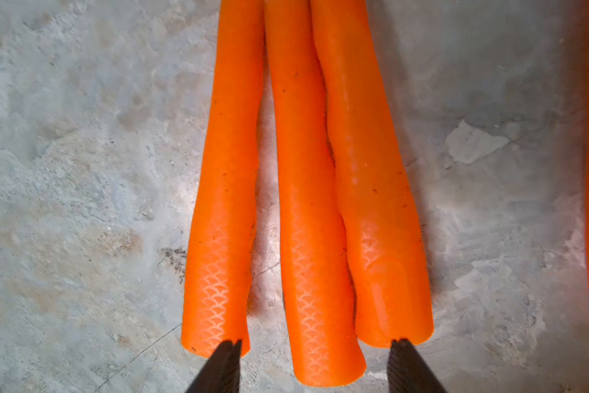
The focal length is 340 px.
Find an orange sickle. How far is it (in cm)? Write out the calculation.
Location: (376, 202)
Edge pixels: (328, 135), (393, 126)
Size in the image = sqrt((393 - 328)**2 + (135 - 126)**2) = 66 px
Physical size ~ 2.2 cm
Distance = focal length * physical size / size in the image = 340 * 2.2 / 66 = 11.3 cm
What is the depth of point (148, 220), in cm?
16.0
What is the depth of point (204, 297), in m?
0.140
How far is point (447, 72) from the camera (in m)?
0.117
